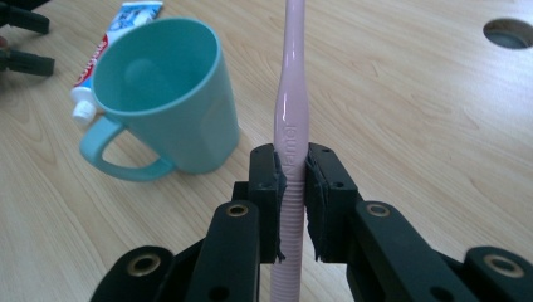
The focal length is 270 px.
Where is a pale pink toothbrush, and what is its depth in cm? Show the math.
Location: (291, 118)
Edge pixels: (275, 150), (307, 151)
Size in pixels = sqrt((307 - 275)**2 + (151 - 150)**2) = 32 px
Physical size ~ 1.2 cm
Depth = focal length * physical size / size in pixels = 270 * 1.2 / 32 = 10.1 cm
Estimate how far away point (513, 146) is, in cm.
22.5
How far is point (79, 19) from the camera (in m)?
0.394
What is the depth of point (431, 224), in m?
0.202
